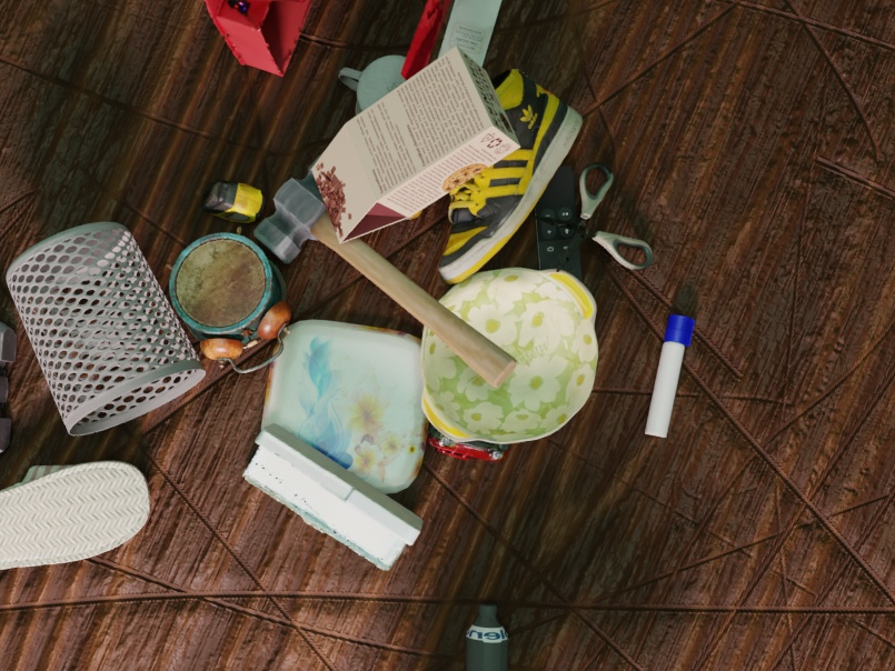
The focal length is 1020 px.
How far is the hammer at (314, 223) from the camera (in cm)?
108.8
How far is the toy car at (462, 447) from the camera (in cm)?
112.1
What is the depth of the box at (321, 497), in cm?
109.8
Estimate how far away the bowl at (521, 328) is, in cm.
111.3
